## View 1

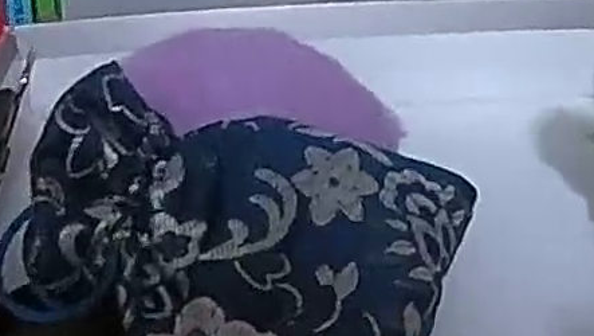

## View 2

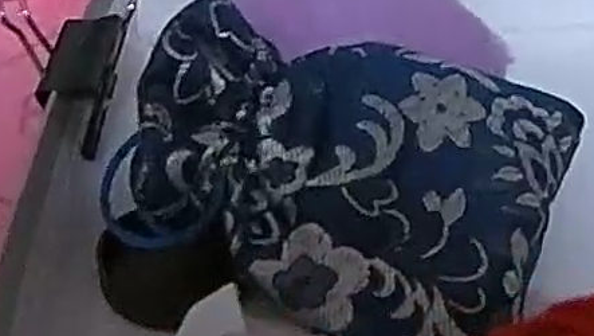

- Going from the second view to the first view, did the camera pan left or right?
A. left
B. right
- B
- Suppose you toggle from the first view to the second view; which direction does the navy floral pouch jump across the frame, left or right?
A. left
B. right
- B
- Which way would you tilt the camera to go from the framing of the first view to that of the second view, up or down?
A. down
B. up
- A
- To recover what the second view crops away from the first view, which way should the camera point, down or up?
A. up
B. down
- A
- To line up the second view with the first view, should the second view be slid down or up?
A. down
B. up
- A
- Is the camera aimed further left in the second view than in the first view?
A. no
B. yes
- B
